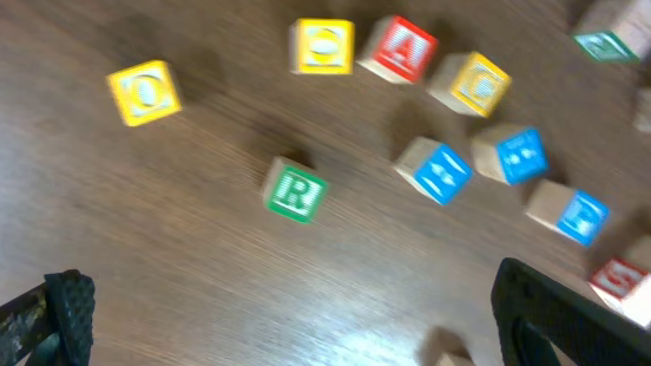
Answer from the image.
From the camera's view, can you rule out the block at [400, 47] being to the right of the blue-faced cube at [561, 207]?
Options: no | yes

yes

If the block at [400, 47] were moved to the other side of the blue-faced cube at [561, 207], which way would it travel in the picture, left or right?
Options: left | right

right

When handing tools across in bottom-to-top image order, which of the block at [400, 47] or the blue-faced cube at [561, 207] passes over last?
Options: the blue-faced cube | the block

the block

